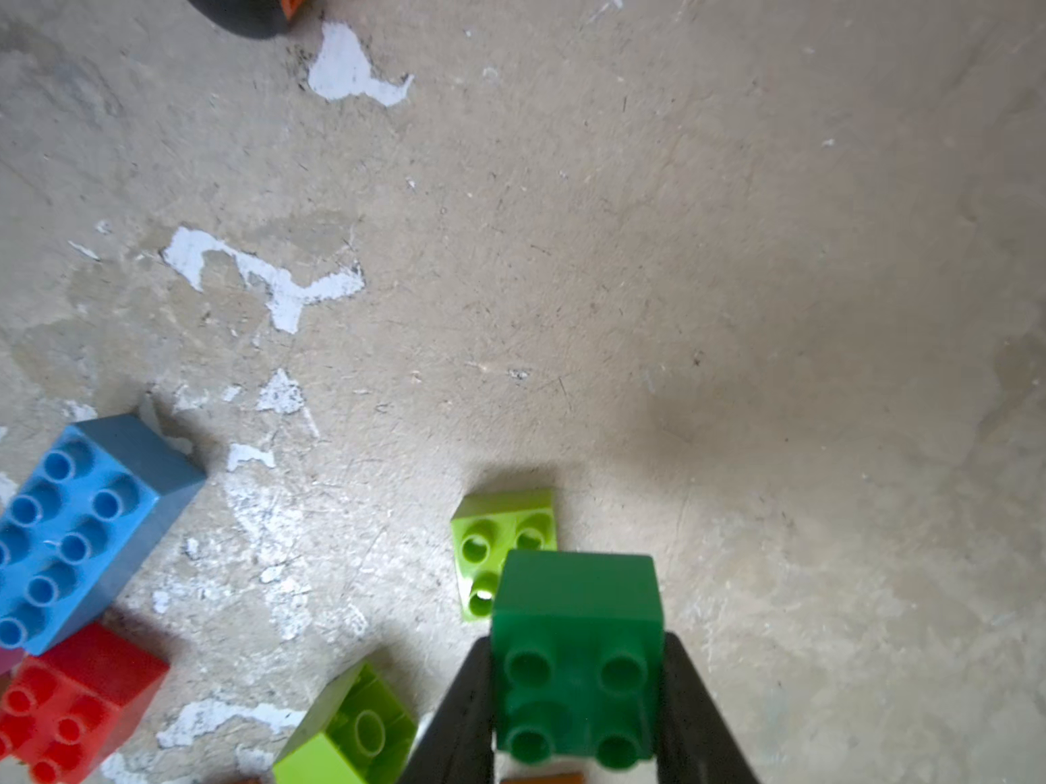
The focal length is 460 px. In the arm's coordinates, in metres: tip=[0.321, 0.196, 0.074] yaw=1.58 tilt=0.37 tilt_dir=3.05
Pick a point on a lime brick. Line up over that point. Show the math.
Lime brick: pixel (499, 532)
Spot straight below the gripper: (572, 662)
Error right in the picture: about -0.021 m
Error up in the picture: about 0.010 m
Picture right, in the arm's axes = (cos(yaw), sin(yaw)) = (cos(1.58), sin(1.58)) = (-0.009, 1.000)
Picture up, in the arm's axes = (-sin(yaw), cos(yaw)) = (-1.000, -0.009)
Move = error right * picture right + error up * picture up = -0.021 * (-0.009, 1.000) + 0.010 * (-1.000, -0.009) = (-0.010, -0.021) m
Target = tip + move = (0.321, 0.196) + (-0.010, -0.021) = (0.311, 0.175) m
Distance to move = sqrt((-0.010)^2 + (-0.021)^2) = 0.023 m
Lined up to begin with (within 0.02 m)? 0.023 >= 0.02, so no
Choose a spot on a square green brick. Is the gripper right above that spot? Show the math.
Square green brick: pixel (577, 610)
Spot straight below the gripper: (572, 662)
Error right in the picture: about 0.000 m
Error up in the picture: about 0.016 m
Picture right, in the arm's axes = (cos(yaw), sin(yaw)) = (cos(1.58), sin(1.58)) = (-0.009, 1.000)
Picture up, in the arm's axes = (-sin(yaw), cos(yaw)) = (-1.000, -0.009)
Move = error right * picture right + error up * picture up = 0.000 * (-0.009, 1.000) + 0.016 * (-1.000, -0.009) = (-0.016, 0.000) m
Target = tip + move = (0.321, 0.196) + (-0.016, 0.000) = (0.305, 0.196) m
Distance to move = sqrt((-0.016)^2 + 0.000^2) = 0.016 m
Lined up (within 0.02 m)? 0.016 < 0.02, so yes
